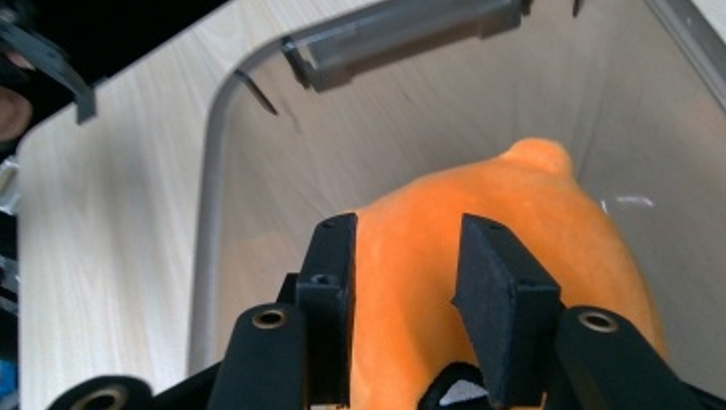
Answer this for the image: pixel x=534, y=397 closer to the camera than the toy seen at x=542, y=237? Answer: Yes.
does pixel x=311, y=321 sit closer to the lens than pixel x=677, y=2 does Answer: Yes.
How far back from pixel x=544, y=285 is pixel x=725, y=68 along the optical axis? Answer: It's 4.3 cm deeper.
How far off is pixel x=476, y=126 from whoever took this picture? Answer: Maybe 28.3 cm.
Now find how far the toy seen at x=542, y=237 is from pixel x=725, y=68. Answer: Just about 6.5 cm.
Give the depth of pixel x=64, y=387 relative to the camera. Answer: About 29.3 cm from the camera.
